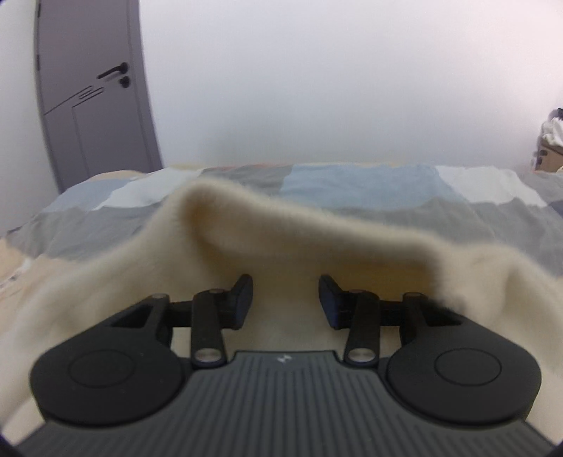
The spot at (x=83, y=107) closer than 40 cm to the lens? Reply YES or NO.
NO
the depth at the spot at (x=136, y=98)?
about 86.3 cm
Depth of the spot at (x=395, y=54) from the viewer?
about 65.8 cm
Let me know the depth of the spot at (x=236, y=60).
about 75.3 cm
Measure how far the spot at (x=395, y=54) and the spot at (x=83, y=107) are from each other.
about 137.3 cm
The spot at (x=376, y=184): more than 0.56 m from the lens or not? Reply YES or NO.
NO
